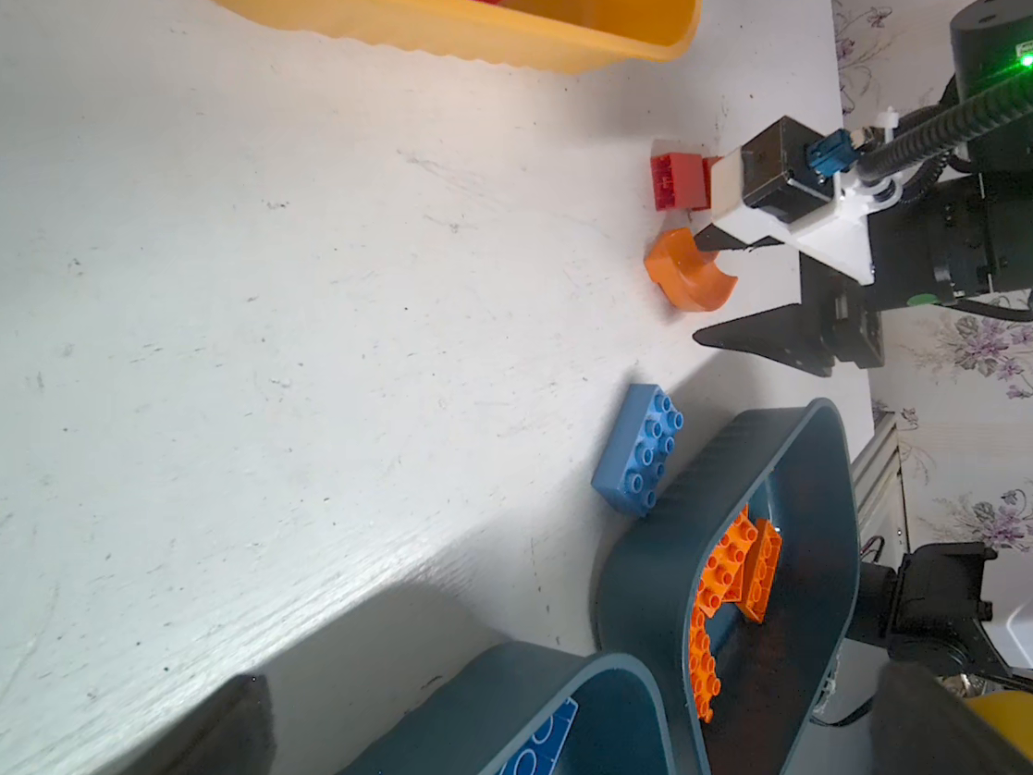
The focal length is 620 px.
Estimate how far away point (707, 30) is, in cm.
44.9
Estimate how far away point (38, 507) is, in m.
0.17
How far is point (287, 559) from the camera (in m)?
0.22
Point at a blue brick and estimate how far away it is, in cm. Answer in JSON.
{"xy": [632, 465], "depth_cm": 33.8}
